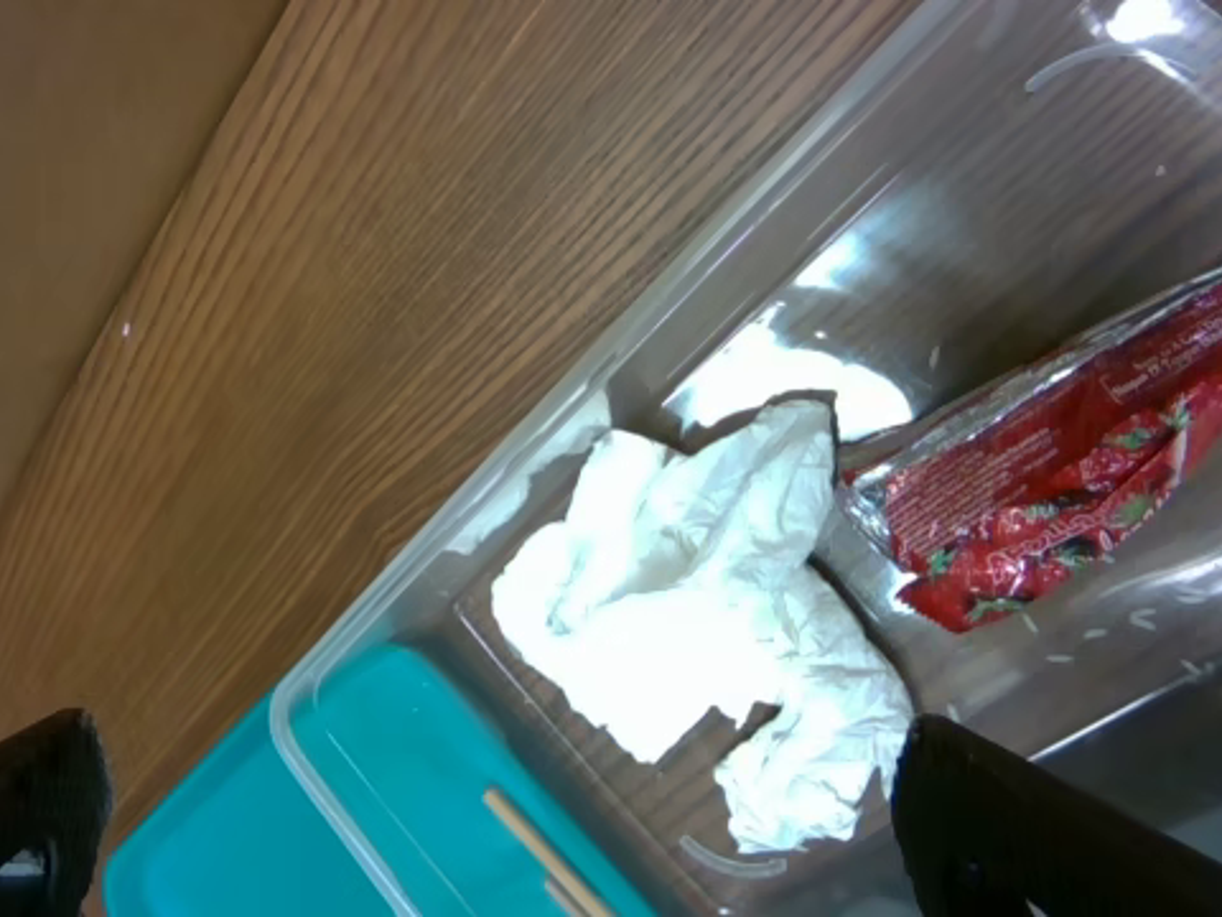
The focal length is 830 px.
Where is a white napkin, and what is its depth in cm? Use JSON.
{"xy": [665, 607], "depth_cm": 25.9}
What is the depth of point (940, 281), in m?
0.235
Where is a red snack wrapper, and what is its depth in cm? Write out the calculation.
Location: (1045, 467)
Edges: (1067, 347), (1159, 505)
Apparent size = sqrt((1159 - 1067)**2 + (505 - 347)**2) = 183 px
True size ~ 4.5 cm
Distance from the camera = focal length * true size / apparent size = 830 * 4.5 / 183 = 20.4 cm
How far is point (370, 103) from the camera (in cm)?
30.0
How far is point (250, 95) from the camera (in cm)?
32.2
